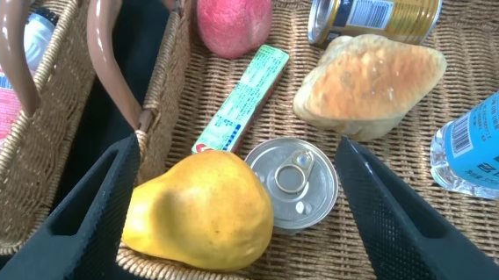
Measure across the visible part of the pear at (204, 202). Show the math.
Physical size: about 6.5 cm
Edges: (189, 265), (217, 150)
Size in the image = sqrt((217 - 189)^2 + (265 - 150)^2) = 118 px
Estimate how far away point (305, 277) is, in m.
0.21
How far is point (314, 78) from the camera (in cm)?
20.6
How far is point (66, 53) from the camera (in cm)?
23.2
